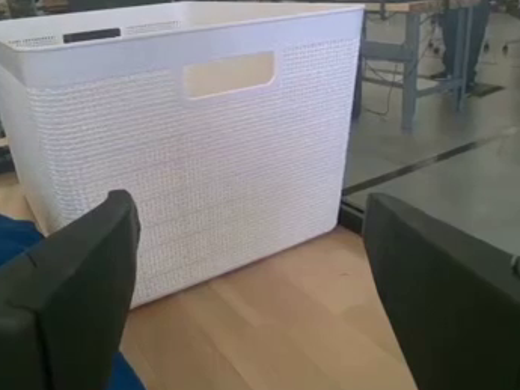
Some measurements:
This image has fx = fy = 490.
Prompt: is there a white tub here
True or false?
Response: true

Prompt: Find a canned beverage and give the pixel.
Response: There isn't a canned beverage in this view.

